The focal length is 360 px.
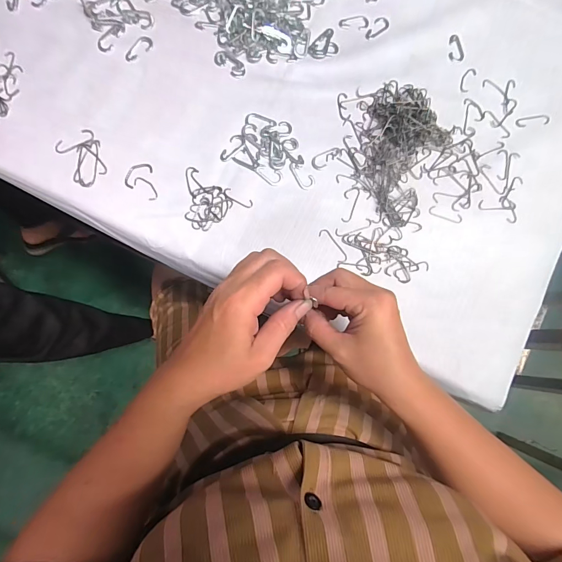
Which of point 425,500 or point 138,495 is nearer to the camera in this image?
point 425,500

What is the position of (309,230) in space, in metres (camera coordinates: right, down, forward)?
(0.032, -0.057, 0.409)

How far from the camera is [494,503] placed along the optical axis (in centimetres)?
27.2

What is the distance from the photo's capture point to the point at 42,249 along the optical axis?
110.3 centimetres

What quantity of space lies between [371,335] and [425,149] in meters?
0.271

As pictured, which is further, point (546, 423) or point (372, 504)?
point (546, 423)

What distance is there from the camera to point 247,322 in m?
0.249

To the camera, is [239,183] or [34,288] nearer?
[239,183]

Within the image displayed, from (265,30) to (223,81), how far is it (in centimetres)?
8.0

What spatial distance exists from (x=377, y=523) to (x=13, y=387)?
1.229 m

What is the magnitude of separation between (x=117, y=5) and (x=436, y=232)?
1.514 feet

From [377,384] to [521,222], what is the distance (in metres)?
0.289

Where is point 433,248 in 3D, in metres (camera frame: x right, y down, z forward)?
(0.175, -0.037, 0.413)

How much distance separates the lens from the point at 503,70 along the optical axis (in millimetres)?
449

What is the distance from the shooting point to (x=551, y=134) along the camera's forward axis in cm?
43.6

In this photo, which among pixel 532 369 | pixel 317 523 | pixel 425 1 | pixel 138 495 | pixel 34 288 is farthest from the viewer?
pixel 34 288

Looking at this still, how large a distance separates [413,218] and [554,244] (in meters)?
0.167

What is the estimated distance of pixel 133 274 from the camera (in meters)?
1.077

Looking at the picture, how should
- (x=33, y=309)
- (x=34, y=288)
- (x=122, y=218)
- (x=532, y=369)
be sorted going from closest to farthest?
(x=122, y=218) → (x=33, y=309) → (x=532, y=369) → (x=34, y=288)

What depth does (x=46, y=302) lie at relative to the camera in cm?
75.0

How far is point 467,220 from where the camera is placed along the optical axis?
16.43 inches

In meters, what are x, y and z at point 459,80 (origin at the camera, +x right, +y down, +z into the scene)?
(0.220, -0.247, 0.444)

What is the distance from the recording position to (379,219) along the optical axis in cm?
41.4
